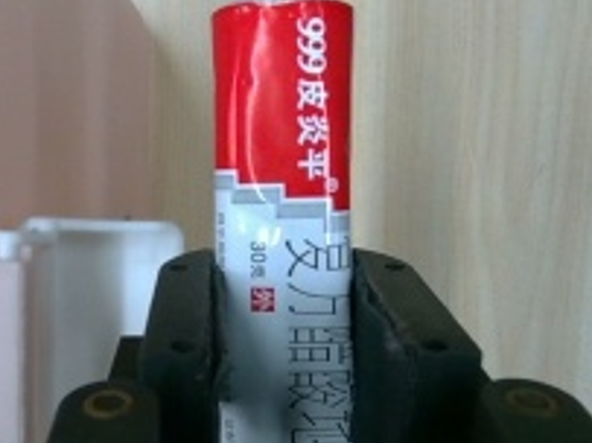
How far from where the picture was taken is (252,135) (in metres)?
0.095

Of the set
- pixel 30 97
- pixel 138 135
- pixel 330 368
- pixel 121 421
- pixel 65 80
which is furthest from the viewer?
pixel 138 135

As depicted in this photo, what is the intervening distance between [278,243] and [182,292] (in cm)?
1.6

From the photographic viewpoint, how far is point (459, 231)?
0.221 meters

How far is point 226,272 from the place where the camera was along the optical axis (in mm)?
97

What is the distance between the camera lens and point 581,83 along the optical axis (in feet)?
0.726

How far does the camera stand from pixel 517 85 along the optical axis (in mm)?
222

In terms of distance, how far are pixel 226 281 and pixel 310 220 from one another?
1.6cm

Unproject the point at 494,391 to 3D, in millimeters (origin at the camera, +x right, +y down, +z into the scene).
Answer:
(22, 20, 74)

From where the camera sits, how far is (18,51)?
11.5cm

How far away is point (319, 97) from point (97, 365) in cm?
6.5

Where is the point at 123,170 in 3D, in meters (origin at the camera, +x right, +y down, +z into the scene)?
(-0.052, -0.015, 0.188)

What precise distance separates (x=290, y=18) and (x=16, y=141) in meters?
0.056

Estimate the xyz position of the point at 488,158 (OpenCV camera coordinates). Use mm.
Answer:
(64, -21, 222)

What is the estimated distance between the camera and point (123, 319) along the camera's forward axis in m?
0.119

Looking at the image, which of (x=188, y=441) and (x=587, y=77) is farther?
(x=587, y=77)

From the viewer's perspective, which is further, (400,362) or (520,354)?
(520,354)

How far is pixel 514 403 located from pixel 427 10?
17.8cm

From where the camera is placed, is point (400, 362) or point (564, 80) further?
point (564, 80)

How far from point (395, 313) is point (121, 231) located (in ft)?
0.188

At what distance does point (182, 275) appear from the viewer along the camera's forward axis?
0.311ft

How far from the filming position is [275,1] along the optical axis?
94 mm

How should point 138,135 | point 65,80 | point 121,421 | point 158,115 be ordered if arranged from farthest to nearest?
point 158,115 > point 138,135 > point 65,80 > point 121,421
